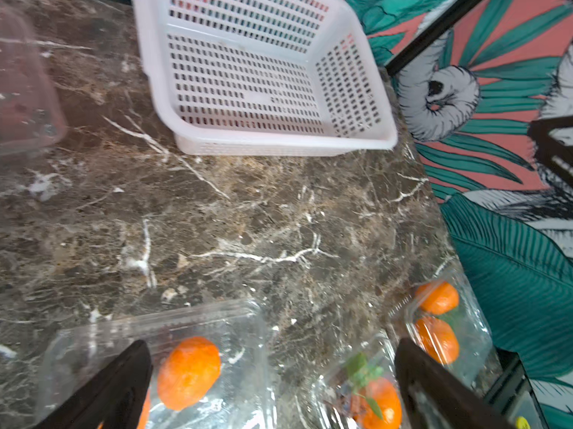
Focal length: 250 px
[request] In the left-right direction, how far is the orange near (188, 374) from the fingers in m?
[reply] Left by 0.070 meters.
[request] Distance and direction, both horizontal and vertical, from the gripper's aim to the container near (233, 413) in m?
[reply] Left by 0.040 meters / down by 0.216 meters.
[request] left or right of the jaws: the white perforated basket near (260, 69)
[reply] Left.
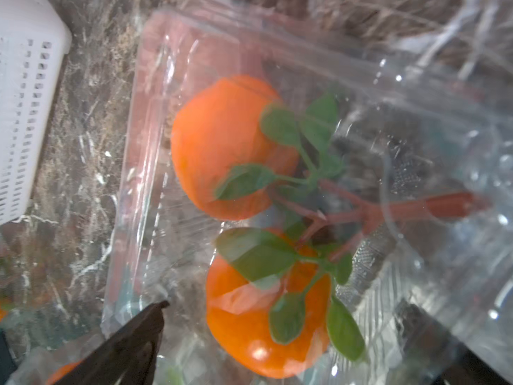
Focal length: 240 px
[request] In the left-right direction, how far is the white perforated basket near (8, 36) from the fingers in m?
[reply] Left by 0.221 meters.
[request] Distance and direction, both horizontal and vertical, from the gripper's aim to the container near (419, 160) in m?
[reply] Right by 0.067 meters / up by 0.045 meters.
